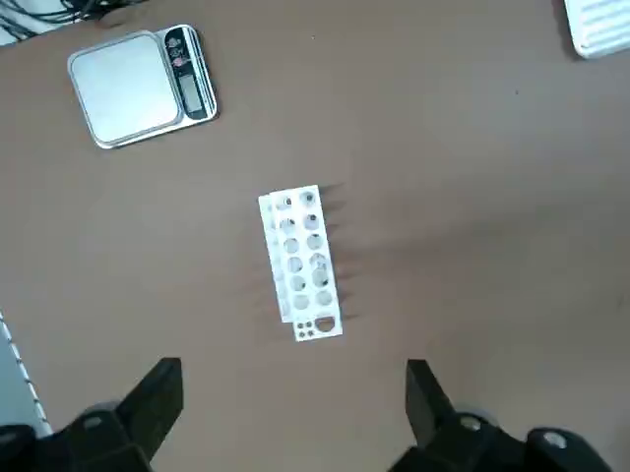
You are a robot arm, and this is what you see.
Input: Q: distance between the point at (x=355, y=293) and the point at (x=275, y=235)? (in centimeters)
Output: About 17.0 centimeters apart.
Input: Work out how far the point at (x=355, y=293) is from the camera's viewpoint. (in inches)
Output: The camera is 25.8 inches from the point at (x=355, y=293).
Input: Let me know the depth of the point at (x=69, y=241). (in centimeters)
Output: About 65.0 centimeters.
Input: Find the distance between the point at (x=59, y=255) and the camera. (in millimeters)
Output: 654 millimeters from the camera.
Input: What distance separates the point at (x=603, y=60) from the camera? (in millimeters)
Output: Roughly 601 millimeters.
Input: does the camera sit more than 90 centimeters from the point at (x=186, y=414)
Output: No
